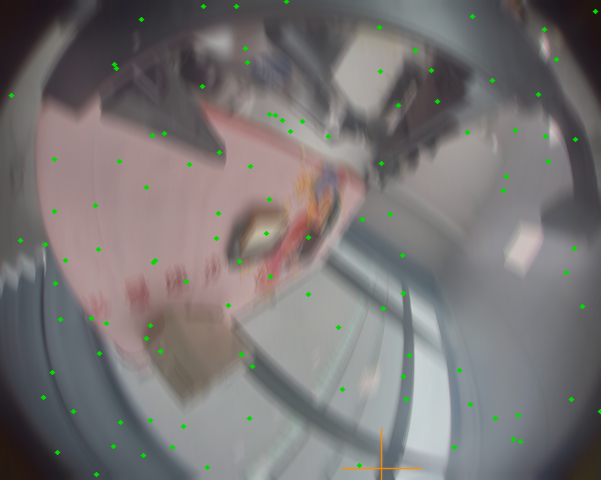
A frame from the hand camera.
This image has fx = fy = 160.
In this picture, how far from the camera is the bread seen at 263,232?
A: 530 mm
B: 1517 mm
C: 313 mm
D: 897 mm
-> C
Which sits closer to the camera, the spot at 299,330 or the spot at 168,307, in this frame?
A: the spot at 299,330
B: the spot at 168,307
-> B
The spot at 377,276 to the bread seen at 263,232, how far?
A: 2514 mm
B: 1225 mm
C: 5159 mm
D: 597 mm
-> A
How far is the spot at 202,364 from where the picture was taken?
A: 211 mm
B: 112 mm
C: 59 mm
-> A
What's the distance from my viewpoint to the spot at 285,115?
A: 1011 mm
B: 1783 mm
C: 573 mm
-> A
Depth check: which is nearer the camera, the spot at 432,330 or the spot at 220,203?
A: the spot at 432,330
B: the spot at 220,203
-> B
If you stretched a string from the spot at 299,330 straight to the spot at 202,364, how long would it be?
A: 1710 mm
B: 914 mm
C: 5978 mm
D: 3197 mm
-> B
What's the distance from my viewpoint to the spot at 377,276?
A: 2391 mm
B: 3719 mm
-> A
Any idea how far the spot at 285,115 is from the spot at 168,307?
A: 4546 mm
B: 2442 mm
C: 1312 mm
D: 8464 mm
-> C
